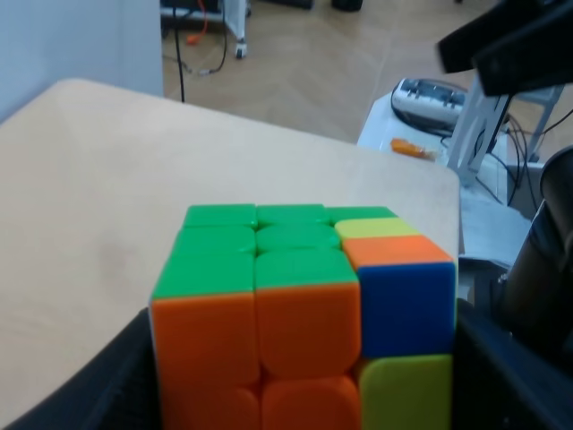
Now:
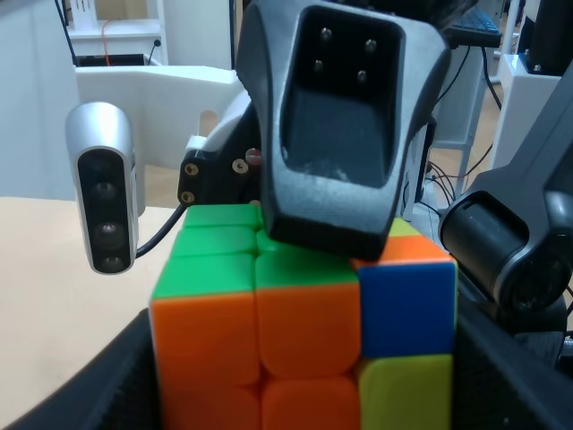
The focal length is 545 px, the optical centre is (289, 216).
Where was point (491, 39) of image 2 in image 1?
out of view
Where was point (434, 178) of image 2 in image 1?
[509, 131]
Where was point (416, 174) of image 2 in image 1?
[495, 123]
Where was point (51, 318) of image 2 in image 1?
[118, 203]
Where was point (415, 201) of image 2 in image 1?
[487, 151]
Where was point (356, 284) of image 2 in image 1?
moved
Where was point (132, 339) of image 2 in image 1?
on the gripper
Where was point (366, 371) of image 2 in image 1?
moved
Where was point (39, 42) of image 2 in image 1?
out of view
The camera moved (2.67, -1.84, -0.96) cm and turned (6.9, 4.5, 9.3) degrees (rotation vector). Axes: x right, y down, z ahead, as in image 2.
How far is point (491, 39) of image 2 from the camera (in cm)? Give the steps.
Same point in image 1: out of view, so can't triangulate
Depth by eye ≈ 84.6 cm
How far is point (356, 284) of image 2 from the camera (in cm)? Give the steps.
Same point in image 1: it moved, so can't triangulate
Depth by eye ≈ 9.0 cm
